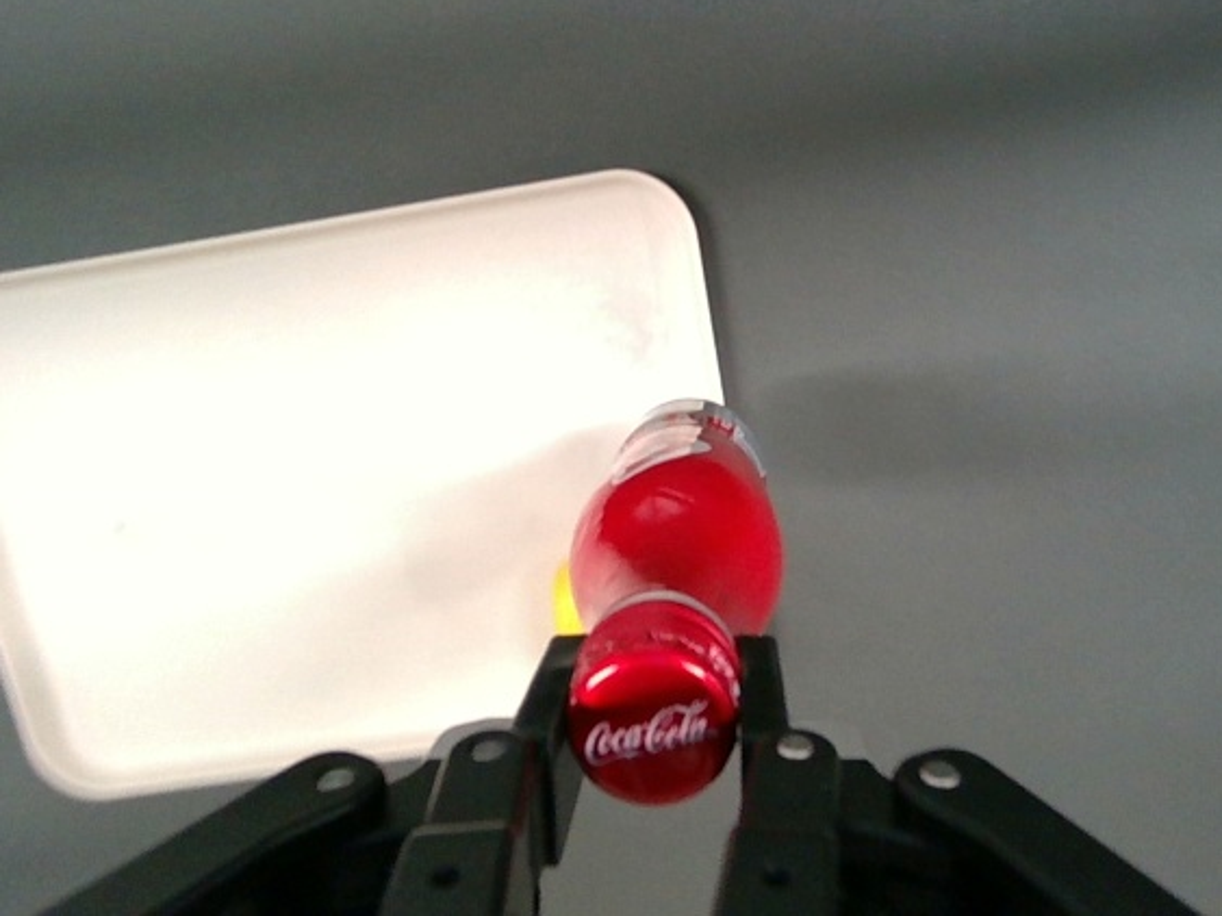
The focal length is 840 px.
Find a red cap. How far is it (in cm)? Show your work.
Pixel: (654, 689)
Endpoints: (646, 801), (661, 593)
Apparent size = √((661 - 646)² + (801 - 593)²) = 209 px
True size ≈ 3.1 cm
Distance = focal length · true size / apparent size = 840 · 3.1 / 209 = 12.5 cm
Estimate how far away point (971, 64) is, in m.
0.366
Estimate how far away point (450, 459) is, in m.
0.393
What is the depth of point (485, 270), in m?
0.379
